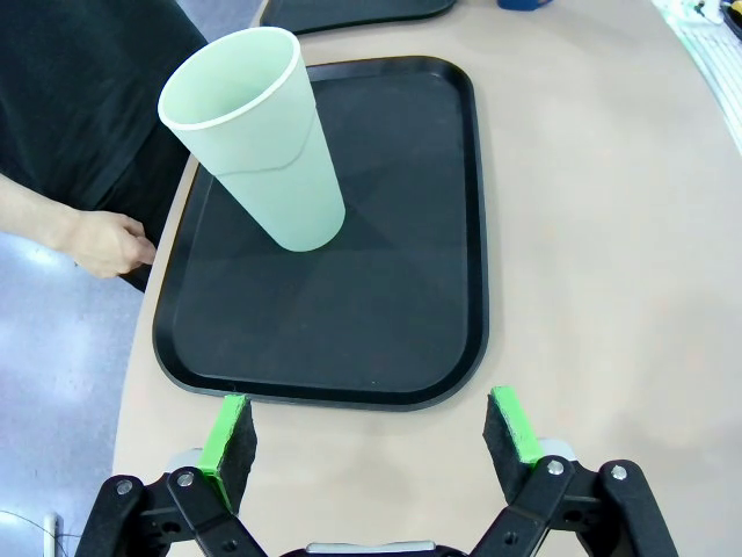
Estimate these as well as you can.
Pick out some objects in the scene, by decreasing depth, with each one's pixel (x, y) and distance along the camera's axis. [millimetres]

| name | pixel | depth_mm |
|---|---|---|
| black tray | [392, 312] | 303 |
| light green cup | [244, 103] | 255 |

